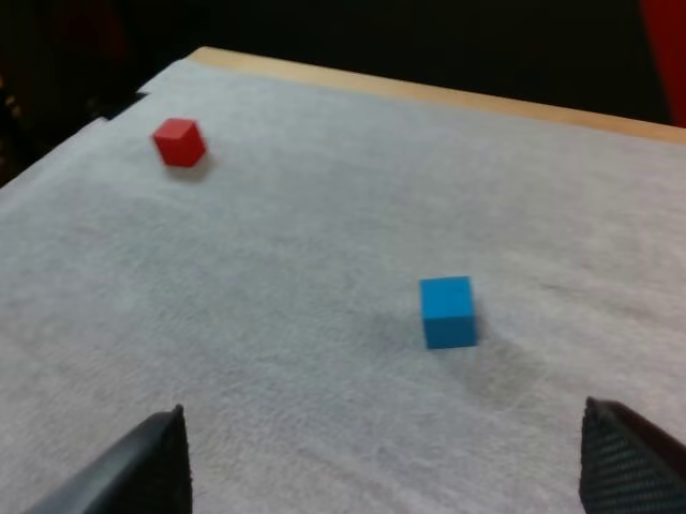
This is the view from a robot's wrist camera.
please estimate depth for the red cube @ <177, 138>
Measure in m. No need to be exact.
0.72 metres

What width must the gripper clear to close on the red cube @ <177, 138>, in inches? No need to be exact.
2 inches

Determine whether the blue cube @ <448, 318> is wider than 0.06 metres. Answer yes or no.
no

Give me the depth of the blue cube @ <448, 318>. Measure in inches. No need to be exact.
19 inches

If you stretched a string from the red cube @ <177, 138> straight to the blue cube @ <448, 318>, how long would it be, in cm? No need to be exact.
40 centimetres

